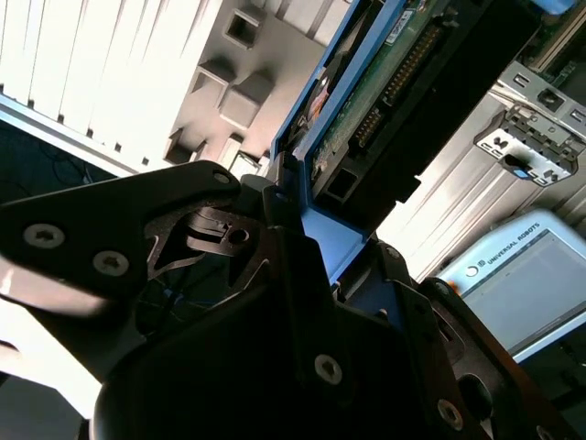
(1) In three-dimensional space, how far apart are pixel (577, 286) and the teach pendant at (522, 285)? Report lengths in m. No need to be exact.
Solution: About 0.08 meters apart.
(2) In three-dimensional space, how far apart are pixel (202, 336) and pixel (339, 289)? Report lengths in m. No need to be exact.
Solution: About 0.08 meters apart.
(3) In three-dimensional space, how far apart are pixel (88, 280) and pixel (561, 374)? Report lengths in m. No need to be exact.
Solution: About 2.29 meters apart.
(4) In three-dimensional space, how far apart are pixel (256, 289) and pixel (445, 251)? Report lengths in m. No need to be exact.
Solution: About 0.51 meters apart.
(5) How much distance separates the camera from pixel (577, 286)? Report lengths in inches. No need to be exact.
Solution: I'd estimate 20 inches.
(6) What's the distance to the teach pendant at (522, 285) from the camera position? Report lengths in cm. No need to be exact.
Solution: 52 centimeters, roughly.
